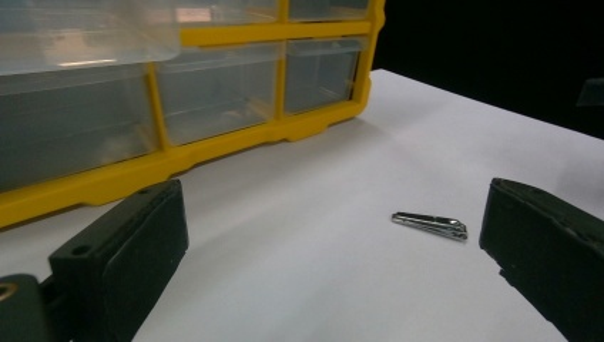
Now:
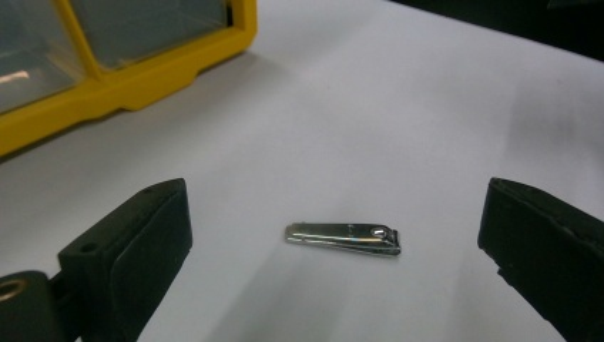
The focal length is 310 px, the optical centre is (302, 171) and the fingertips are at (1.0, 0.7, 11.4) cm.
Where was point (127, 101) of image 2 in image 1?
[289, 135]
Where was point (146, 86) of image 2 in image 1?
[301, 128]
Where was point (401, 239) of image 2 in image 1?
[468, 230]
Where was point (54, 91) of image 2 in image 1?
[253, 124]
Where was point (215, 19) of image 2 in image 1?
[342, 95]
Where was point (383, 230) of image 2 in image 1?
[457, 221]
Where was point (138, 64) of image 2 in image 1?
[299, 115]
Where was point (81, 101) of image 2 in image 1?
[270, 131]
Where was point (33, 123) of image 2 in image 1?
[241, 139]
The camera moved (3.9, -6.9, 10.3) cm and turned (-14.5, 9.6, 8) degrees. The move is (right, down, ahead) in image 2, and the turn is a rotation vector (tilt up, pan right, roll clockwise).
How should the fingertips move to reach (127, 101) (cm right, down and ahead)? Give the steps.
Same point in image 1: (289, 135)
Lens distortion: small
With the camera's turn undone = (289, 135) rotated by (14.5, -9.6, -8) degrees = (222, 56)
Parallax in x = 222 - 127 = 95 px
Pixels from centre = 222 - 302 = -80 px
Depth = (focal length * move right - pixels from centre * move ahead) / parallax = (310 * 3.9 - (-80) * 10.3) / 95 = (1209 - (-824)) / 95 = 2033 / 95 = 21.4 cm
Right of the camera = (x - centre x) * depth / focal length = (127 - 302) * 21.4 / 310 = -12.1 cm
Down from the camera = (y - centre y) * depth / focal length = (101 - 171) * 21.4 / 310 = -4.8 cm
Offset = (right, down, depth) - fingertips = (-12.1, -4.8, 21.4) - (1.0, 0.7, 11.4) = (-13.1, -5.5, 10.0) cm
Would closing now pinch that exact spot? no
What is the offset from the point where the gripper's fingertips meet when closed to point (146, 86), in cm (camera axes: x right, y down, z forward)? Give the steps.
Same point in image 1: (301, 128)
Lens distortion: small
With the camera's turn undone = (301, 128) rotated by (14.5, -9.6, -8) degrees = (234, 46)
Parallax in x = 234 - 146 = 88 px
Pixels from centre = 234 - 302 = -68 px
Depth = (focal length * move right - pixels from centre * move ahead) / parallax = (310 * 3.9 - (-68) * 10.3) / 88 = (1209 - (-700.4)) / 88 = 1909.4 / 88 = 21.7 cm
Right of the camera = (x - centre x) * depth / focal length = (146 - 302) * 21.7 / 310 = -10.9 cm
Down from the camera = (y - centre y) * depth / focal length = (86 - 171) * 21.7 / 310 = -6.0 cm
Offset = (right, down, depth) - fingertips = (-10.9, -6.0, 21.7) - (1.0, 0.7, 11.4) = (-11.9, -6.7, 10.3) cm
Would closing now pinch that exact spot? no
